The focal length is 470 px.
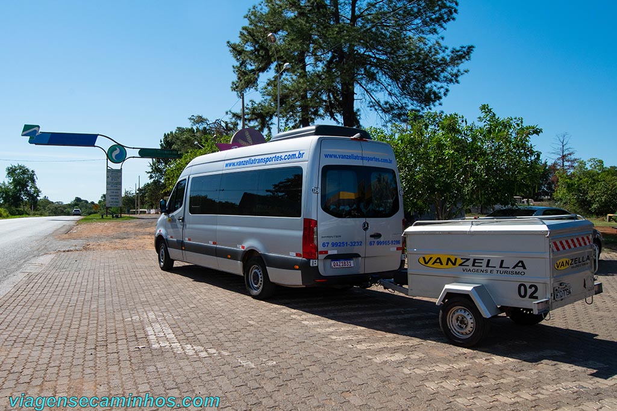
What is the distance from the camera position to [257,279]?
27.6 feet

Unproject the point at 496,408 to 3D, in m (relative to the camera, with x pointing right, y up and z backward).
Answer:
(1.58, -1.71, -3.97)

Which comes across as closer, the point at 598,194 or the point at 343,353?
the point at 343,353

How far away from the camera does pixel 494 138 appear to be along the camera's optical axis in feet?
39.4

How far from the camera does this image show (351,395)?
13.8 ft

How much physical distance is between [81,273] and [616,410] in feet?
37.4

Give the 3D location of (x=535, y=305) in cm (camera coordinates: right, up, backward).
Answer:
(240, -107, -501)

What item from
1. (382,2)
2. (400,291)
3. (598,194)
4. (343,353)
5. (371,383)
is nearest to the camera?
(371,383)

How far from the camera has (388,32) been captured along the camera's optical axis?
19375 millimetres

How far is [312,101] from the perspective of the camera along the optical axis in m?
20.6

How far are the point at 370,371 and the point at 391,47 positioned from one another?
54.6ft

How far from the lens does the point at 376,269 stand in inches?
303

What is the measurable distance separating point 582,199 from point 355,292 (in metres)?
27.6

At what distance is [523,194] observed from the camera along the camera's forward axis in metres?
12.5

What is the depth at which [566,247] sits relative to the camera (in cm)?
533

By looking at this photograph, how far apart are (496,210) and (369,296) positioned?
5.75 metres

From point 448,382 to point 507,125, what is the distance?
30.3 feet

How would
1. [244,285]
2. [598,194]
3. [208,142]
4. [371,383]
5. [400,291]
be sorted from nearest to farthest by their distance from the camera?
[371,383] < [400,291] < [244,285] < [208,142] < [598,194]

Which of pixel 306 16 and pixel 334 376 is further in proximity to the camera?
pixel 306 16

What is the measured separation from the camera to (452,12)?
19.5m

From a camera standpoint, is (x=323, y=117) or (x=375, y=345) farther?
(x=323, y=117)

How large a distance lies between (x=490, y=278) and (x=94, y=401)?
4246 mm

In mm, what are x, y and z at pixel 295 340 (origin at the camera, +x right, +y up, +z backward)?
(-164, -1705, -5973)
